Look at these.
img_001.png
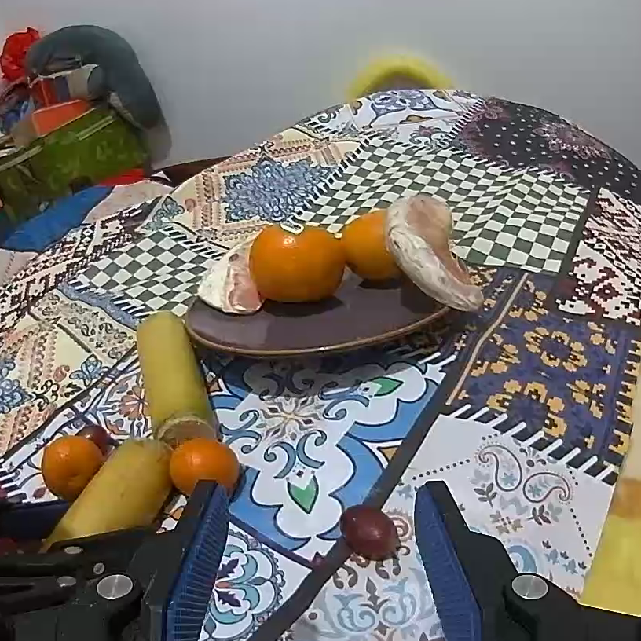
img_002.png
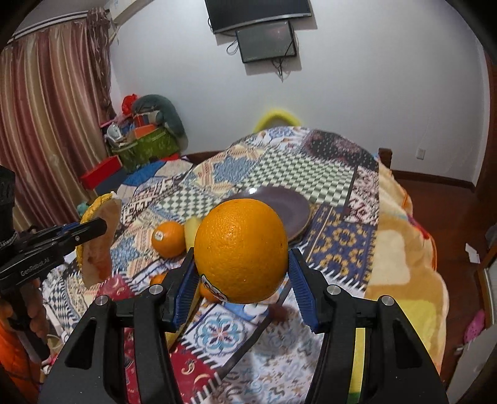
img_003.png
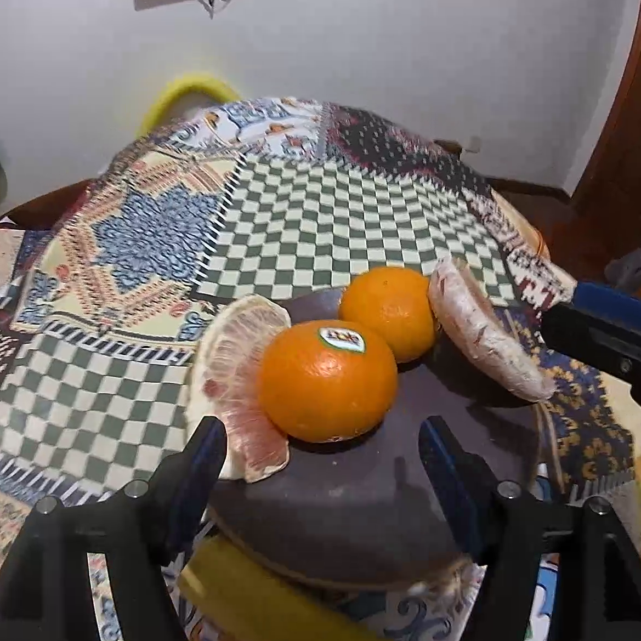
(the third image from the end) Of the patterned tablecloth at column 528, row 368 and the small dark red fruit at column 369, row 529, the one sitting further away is the patterned tablecloth.
